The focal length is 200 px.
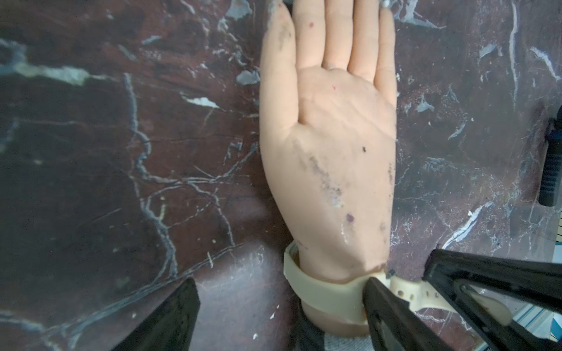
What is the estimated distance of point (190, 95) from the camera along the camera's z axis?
97 millimetres

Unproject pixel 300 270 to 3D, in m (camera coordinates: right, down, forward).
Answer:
(0.011, 0.047, 0.104)

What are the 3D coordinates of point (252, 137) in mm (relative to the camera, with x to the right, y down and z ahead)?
(-16, -20, 112)

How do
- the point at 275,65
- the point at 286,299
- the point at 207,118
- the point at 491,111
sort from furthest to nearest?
the point at 491,111, the point at 286,299, the point at 207,118, the point at 275,65

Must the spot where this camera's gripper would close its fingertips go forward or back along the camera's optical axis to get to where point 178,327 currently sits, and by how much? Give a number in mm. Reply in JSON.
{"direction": "back", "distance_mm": 18}

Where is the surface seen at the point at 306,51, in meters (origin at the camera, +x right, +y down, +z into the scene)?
(0.013, -0.057, 0.096)

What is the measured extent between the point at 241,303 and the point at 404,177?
15.9 centimetres

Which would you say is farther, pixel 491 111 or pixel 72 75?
pixel 491 111

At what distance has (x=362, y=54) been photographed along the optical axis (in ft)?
0.362

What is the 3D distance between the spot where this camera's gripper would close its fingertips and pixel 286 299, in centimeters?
5.0

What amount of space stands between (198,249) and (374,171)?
10.1 cm

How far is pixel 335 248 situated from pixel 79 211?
11.3 centimetres

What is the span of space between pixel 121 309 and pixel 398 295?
140 mm

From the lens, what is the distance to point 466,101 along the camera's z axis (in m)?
0.199

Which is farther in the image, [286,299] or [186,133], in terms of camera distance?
[286,299]

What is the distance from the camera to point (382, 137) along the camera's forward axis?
0.107 meters

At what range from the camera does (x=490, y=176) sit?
0.240m

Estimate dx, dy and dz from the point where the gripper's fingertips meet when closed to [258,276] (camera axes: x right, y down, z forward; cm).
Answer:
(-1.4, 0.9, 2.9)

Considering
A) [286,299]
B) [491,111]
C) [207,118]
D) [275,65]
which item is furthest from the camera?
[491,111]

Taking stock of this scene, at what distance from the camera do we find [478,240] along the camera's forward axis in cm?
24.8

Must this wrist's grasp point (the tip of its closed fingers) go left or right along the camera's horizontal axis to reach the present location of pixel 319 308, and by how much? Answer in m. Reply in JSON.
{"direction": "right", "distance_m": 0.019}

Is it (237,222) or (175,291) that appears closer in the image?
(175,291)

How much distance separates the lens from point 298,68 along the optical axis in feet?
0.320

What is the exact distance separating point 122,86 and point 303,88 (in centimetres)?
8.0

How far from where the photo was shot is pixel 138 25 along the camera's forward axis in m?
0.085

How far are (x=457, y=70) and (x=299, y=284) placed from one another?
23.2 centimetres

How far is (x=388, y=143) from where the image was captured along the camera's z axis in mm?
108
